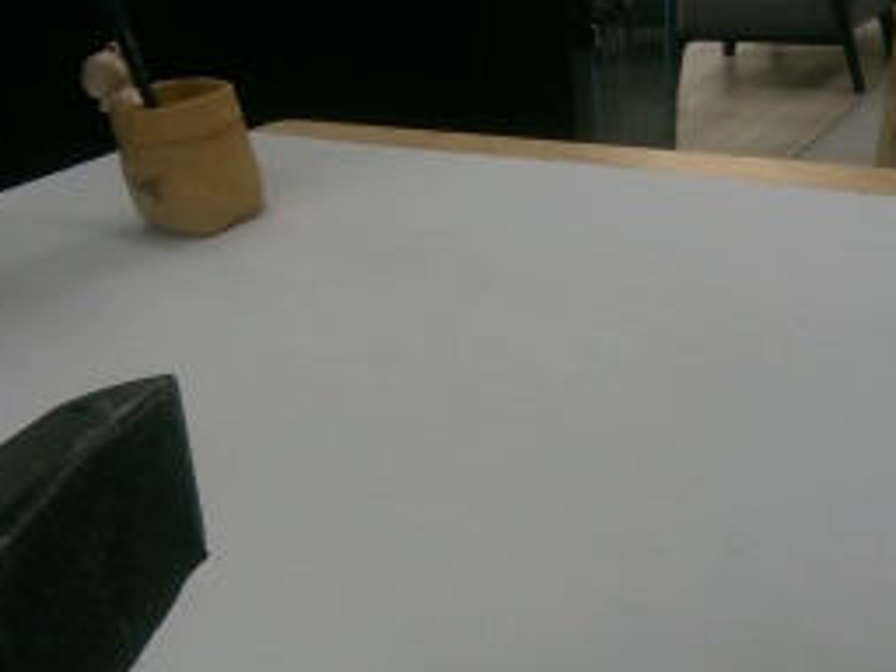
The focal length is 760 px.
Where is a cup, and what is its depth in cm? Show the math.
Location: (194, 155)
Edges: (123, 179), (246, 138)
Size in pixels = √((246 − 123)² + (179 − 138)²) = 130 px
Real size ≈ 7.8 cm
Distance from the camera = focal length × real size ÷ size in pixels = 760 × 7.8 ÷ 130 = 45.6 cm
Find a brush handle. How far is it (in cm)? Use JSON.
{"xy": [131, 64], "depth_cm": 43.8}
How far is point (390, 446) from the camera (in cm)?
27.1
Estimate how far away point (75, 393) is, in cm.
32.7
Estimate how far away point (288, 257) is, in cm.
42.3
